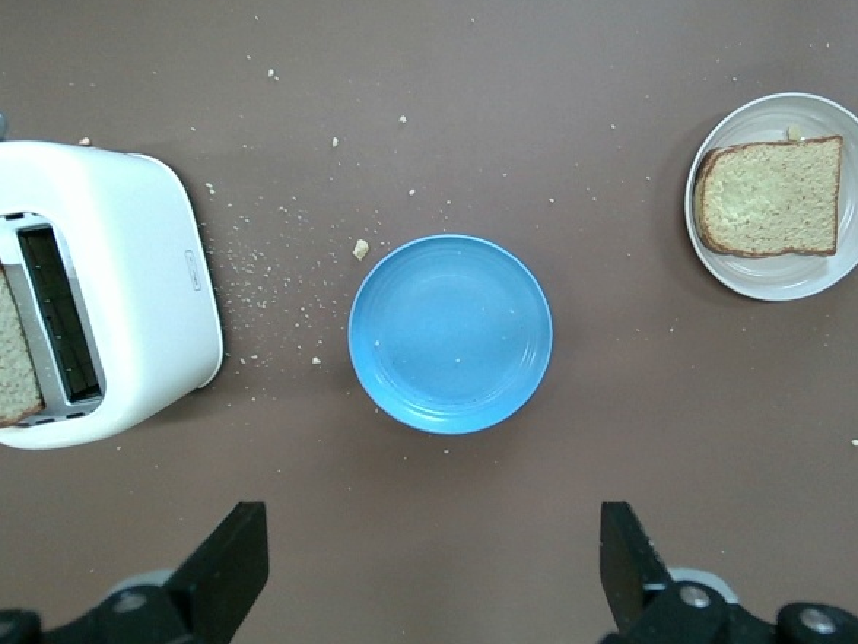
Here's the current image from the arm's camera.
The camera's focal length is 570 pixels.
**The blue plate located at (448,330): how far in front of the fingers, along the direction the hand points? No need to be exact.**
40 cm

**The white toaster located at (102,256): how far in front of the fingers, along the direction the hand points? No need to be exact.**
24 cm

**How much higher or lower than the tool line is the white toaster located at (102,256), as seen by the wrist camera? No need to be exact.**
7 cm up

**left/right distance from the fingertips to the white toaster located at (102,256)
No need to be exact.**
25 cm to the left

